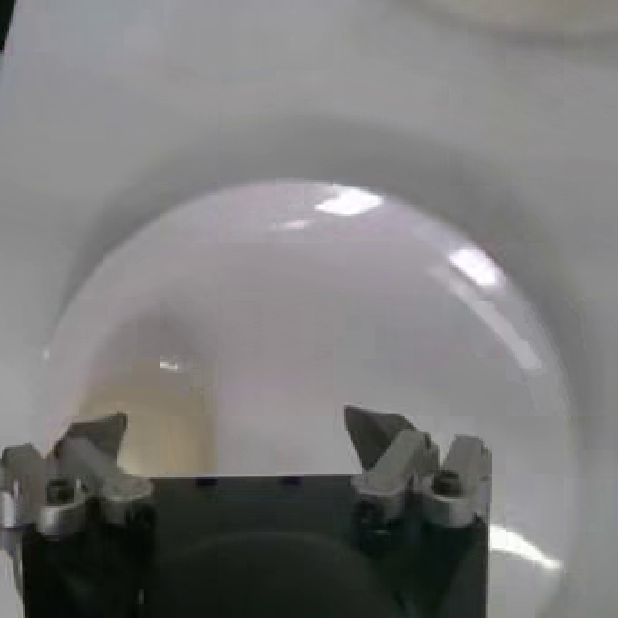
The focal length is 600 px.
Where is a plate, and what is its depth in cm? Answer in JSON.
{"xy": [363, 316], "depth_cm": 36.1}
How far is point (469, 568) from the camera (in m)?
0.135
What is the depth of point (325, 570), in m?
0.126
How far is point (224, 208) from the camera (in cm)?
34.9
